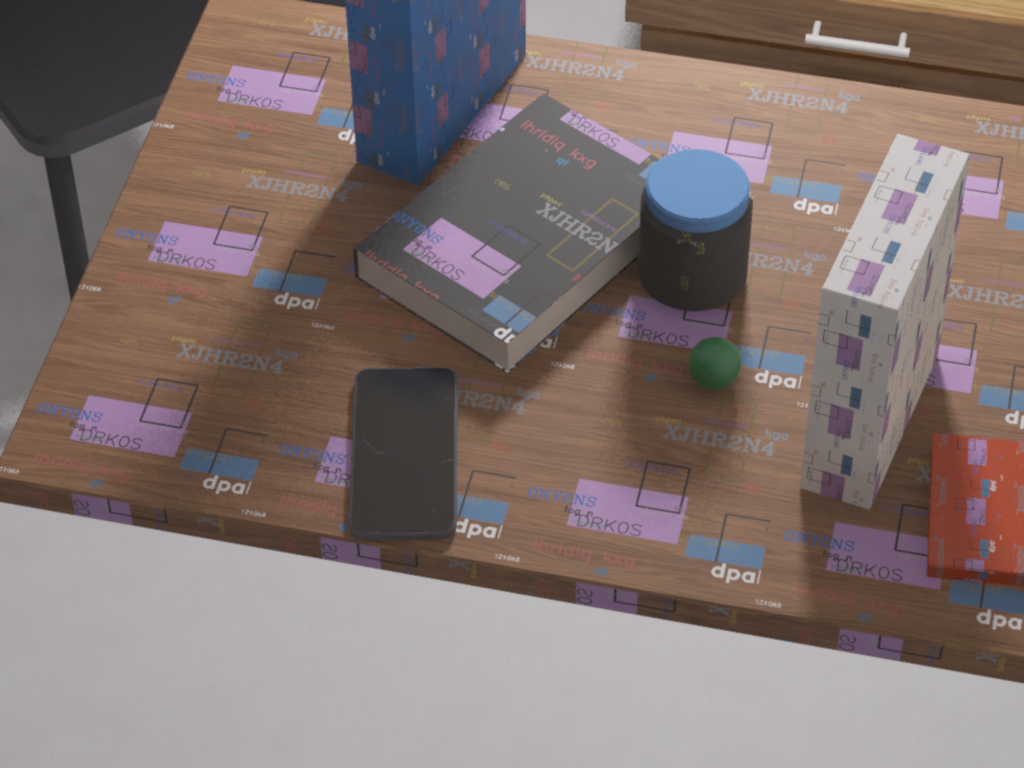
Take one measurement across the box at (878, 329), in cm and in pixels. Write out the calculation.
True span ~ 26.5 cm
Endpoints: (850, 503), (910, 137)
Span in the image = sqrt((910 - 850)**2 + (503 - 137)**2) = 371 px
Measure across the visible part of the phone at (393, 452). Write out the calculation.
True span ~ 7.7 cm
Endpoints: (351, 452), (456, 454)
Span in the image = sqrt((456 - 351)**2 + (454 - 452)**2) = 105 px
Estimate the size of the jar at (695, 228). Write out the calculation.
True span ~ 12.2 cm
Endpoints: (692, 310), (698, 149)
Span in the image = sqrt((698 - 692)**2 + (310 - 149)**2) = 161 px
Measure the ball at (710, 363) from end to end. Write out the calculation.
True span ~ 3.9 cm
Endpoints: (688, 363), (741, 363)
Span in the image = 741 - 688 = 53 px
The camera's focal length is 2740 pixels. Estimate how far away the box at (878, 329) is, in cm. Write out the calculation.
Distance = focal length * true span / span in the image = 2740 * 26.5 / 371 = 195.7 cm
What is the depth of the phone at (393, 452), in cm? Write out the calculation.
Distance = focal length * true span / span in the image = 2740 * 7.7 / 105 = 200.9 cm
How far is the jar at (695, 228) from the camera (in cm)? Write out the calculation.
Distance = focal length * true span / span in the image = 2740 * 12.2 / 161 = 207.6 cm
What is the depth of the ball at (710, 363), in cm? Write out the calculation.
Distance = focal length * true span / span in the image = 2740 * 3.9 / 53 = 201.6 cm
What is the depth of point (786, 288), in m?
2.11
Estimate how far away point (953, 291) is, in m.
2.11
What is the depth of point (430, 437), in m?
2.01
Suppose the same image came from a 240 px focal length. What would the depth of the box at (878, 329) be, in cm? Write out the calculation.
Distance = focal length * true span / span in the image = 240 * 26.5 / 371 = 17.1 cm
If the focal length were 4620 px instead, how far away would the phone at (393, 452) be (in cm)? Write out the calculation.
Distance = focal length * true span / span in the image = 4620 * 7.7 / 105 = 338.8 cm
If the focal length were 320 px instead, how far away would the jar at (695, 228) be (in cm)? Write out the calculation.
Distance = focal length * true span / span in the image = 320 * 12.2 / 161 = 24.2 cm
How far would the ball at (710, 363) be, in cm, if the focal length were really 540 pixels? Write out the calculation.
Distance = focal length * true span / span in the image = 540 * 3.9 / 53 = 39.7 cm
